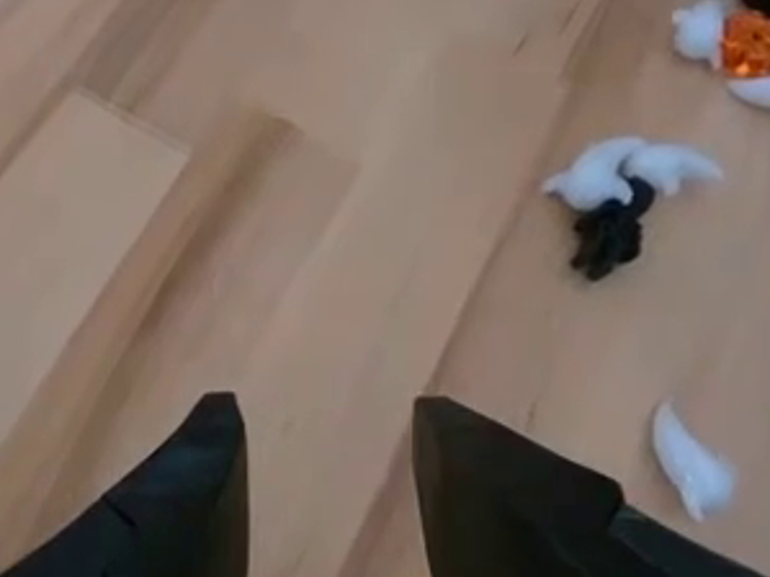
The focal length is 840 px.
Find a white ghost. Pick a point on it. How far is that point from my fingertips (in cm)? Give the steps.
Where the fingertips would meet: pixel (348, 441), depth ≈ 11.0 cm
White ghost: pixel (696, 470), depth ≈ 23.5 cm
Ahead = object depth − fingertip depth = 23.5 − 11.0 = 12.5 cm
Right of the fingertips ≈ 11.0 cm
Down from the fingertips ≈ 3.0 cm
Straight-line distance = √(ahead² + right² + down²) = √(12.5² + 11.0² + 3.0²) = 16.9 cm
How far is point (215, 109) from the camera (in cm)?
25.6
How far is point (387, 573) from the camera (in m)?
0.221
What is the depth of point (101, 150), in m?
0.246
